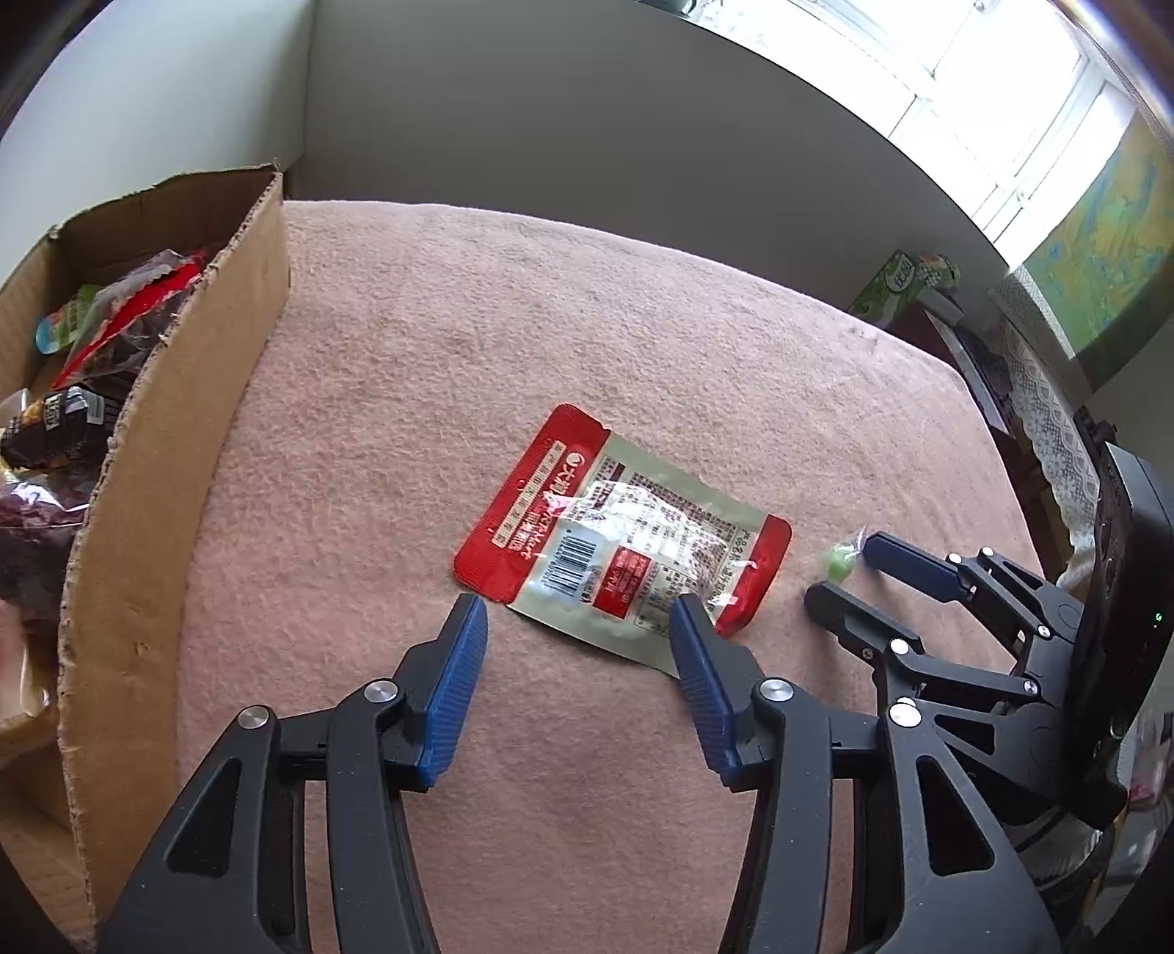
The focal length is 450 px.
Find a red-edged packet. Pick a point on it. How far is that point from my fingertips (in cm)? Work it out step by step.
Where the fingertips would meet: at (577, 605), depth ≈ 13.1 cm
Red-edged packet: at (593, 534), depth ≈ 14.8 cm
Forward = object depth - fingertip depth = 14.8 - 13.1 = 1.7 cm
Right of the fingertips ≈ 0.5 cm
Down from the fingertips ≈ -1.9 cm
Total distance = √(forward² + right² + down²) = √(1.7² + 0.5² + (-1.9)²) = 2.6 cm
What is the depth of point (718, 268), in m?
0.278
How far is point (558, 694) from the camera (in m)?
0.123
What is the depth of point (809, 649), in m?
0.155
